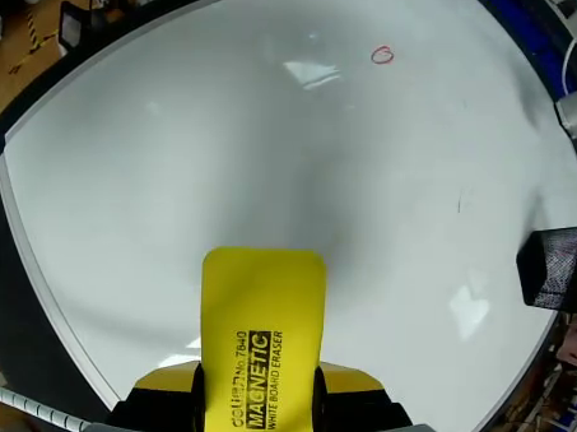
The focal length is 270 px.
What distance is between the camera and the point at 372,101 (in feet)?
0.699

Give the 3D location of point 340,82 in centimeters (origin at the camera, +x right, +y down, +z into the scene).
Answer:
(4.7, -11.7, 21.1)

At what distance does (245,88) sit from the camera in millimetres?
195

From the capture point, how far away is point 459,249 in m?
0.207

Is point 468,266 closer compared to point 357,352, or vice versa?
point 357,352

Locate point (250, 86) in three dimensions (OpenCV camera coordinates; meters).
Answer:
(-0.028, -0.105, 0.196)

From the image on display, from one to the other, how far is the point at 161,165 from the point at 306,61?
0.150 meters

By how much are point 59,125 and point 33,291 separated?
147 millimetres

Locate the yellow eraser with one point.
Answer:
(264, 345)

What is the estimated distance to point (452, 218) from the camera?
21.0 cm

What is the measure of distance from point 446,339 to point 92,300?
295 mm

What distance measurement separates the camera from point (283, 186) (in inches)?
7.36

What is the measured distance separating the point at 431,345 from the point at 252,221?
18.3cm

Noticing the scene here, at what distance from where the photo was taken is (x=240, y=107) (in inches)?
7.55

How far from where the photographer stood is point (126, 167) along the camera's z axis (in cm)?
17.0

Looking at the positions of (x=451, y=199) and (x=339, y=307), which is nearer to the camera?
(x=339, y=307)

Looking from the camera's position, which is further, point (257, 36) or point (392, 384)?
point (257, 36)

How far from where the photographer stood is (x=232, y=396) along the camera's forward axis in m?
0.078
